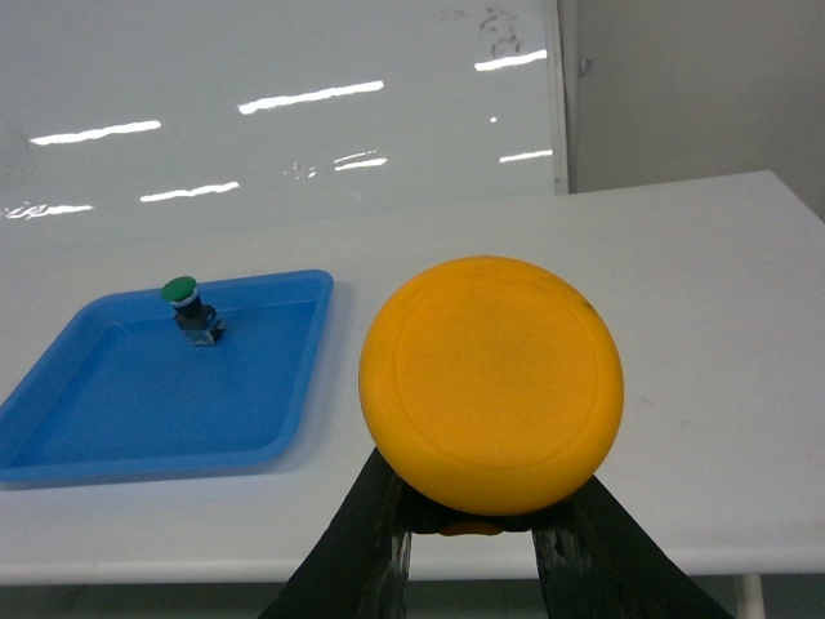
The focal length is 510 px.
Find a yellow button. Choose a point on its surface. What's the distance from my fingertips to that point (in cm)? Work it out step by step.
Where the fingertips would meet: pixel (466, 434), depth ≈ 10.1 cm
Yellow button: pixel (491, 370), depth ≈ 6.9 cm
Forward = object depth − fingertip depth = 6.9 − 10.1 = -3.2 cm
Right of the fingertips ≈ 0.1 cm
Down from the fingertips ≈ -1.6 cm
Straight-line distance = √(forward² + right² + down²) = √((-3.2)² + 0.1² + (-1.6)²) = 3.6 cm
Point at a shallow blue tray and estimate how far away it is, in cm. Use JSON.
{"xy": [121, 399], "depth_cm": 53.7}
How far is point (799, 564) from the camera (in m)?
0.338
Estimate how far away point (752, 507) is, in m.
0.359
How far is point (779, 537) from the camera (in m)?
0.343
